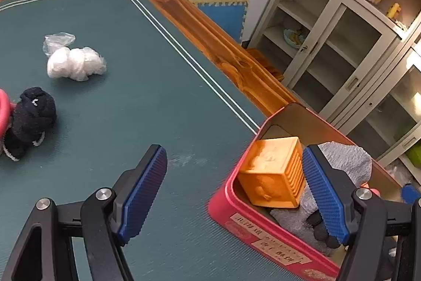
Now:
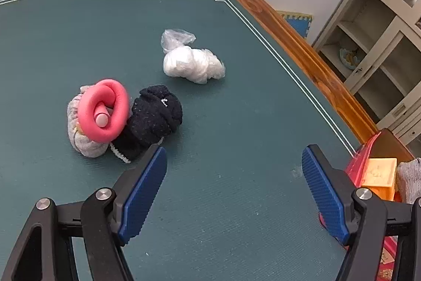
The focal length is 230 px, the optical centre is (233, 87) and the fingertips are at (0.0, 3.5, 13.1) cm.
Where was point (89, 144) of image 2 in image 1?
out of view
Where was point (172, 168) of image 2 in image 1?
[49, 164]
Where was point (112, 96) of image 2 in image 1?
out of view
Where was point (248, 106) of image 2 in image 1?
[128, 96]
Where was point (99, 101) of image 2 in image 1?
out of view
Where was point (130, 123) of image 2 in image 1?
[12, 124]
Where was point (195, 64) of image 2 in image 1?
[71, 63]
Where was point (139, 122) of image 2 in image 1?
[15, 122]
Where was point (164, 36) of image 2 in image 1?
[45, 41]
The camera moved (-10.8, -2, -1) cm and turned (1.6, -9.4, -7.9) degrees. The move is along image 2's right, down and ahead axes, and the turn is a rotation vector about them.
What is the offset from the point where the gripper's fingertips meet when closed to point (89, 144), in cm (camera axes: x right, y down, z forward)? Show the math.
In image 1: out of view, so can't triangulate
Depth ≈ 16.6 cm
Right of the camera ≈ -12.5 cm
Down from the camera ≈ 5.0 cm
Offset = (right, down, depth) - fingertips = (-12.5, 5.0, 16.6) - (0.0, 3.5, 13.1) = (-12.5, 1.5, 3.5) cm
If I closed now, would that point be between the fingertips? no
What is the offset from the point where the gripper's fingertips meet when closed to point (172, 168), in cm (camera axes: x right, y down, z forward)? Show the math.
In image 1: (49, 164)
Lens distortion: too large to triangulate
Depth ≈ 20.7 cm
Right of the camera ≈ -5.8 cm
Down from the camera ≈ 7.9 cm
Offset = (right, down, depth) - fingertips = (-5.8, 7.9, 20.7) - (0.0, 3.5, 13.1) = (-5.8, 4.4, 7.6) cm
If I closed now, would that point be between the fingertips? no
